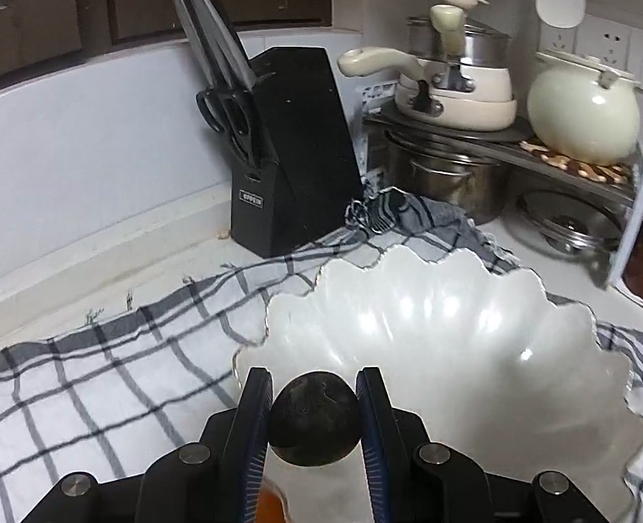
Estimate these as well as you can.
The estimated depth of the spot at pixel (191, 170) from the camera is 46.9 centimetres.
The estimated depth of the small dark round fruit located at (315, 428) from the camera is 10.2 centimetres.
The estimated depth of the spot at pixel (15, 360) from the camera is 30.5 centimetres.
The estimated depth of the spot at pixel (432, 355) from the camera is 32.9 centimetres.
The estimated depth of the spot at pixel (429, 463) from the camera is 6.9 centimetres.
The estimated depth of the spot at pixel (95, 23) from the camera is 35.3 centimetres.
